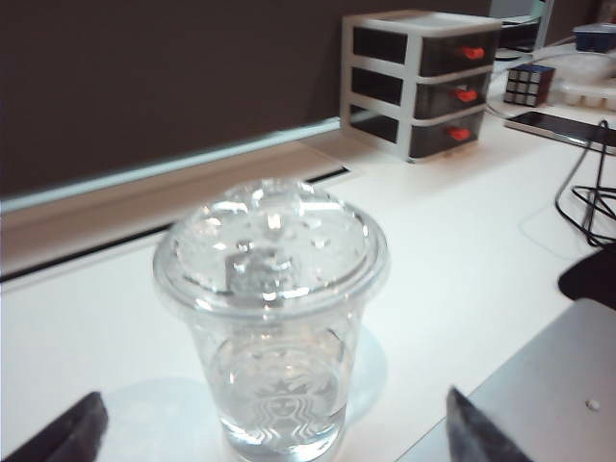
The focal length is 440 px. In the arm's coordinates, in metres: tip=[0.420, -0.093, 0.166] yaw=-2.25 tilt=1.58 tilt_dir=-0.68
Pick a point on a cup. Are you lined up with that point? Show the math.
Cup: at (270, 271)
Where the gripper would land, going straight down: below the image
Gap right in the image ~ -0.009 m
Gap up in the image ~ 0.070 m
Image right, in the arm's axes = (cos(yaw), sin(yaw)) = (cos(-2.25), sin(-2.25)) = (-0.628, -0.778)
Image up, in the arm's axes = (-sin(yaw), cos(yaw)) = (0.778, -0.628)
Move = gap right * image right + gap up * image up = -0.009 * (-0.628, -0.778) + 0.070 * (0.778, -0.628) = (0.060, -0.037) m
New position = tip + move = (0.420, -0.093) + (0.060, -0.037) = (0.480, -0.130) m
Length of the move = sqrt(0.060**2 + (-0.037)**2) = 0.070 m
Lined up (within 0.02 m)? 0.070 >= 0.02, so no
